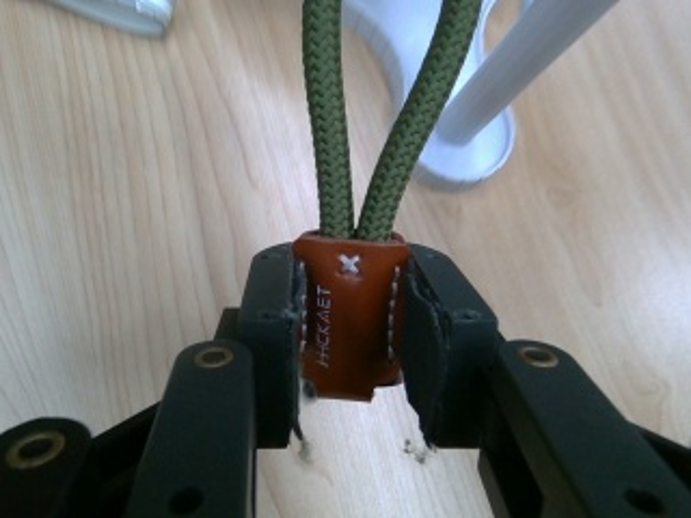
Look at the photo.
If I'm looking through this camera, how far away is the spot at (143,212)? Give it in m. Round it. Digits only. 0.21
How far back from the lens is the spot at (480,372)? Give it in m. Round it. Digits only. 0.08
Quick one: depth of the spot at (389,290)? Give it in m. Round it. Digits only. 0.10
